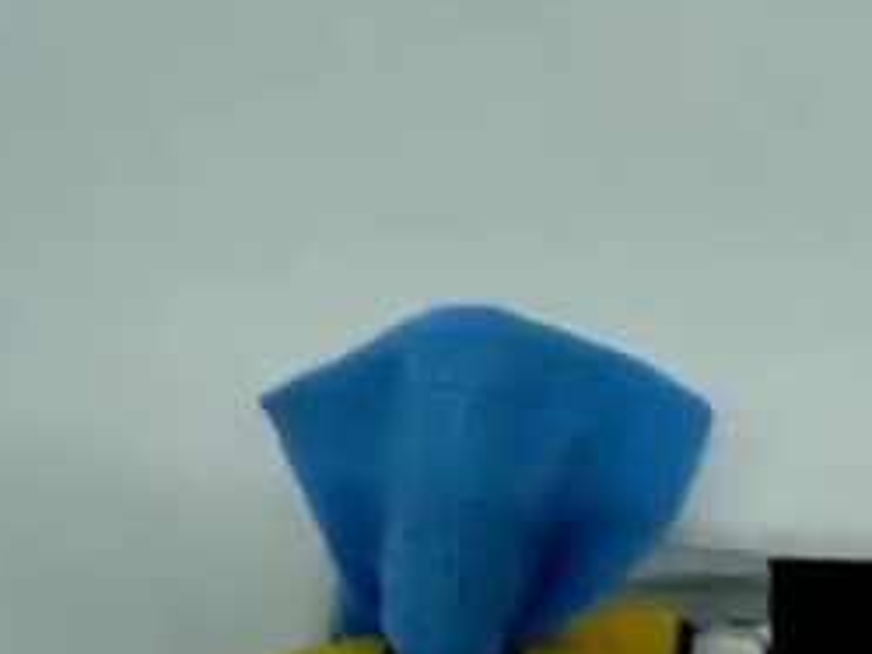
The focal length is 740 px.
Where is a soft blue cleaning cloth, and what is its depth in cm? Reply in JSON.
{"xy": [488, 463], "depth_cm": 10.1}
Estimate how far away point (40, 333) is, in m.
0.188
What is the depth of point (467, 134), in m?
0.163
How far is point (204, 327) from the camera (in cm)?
17.1
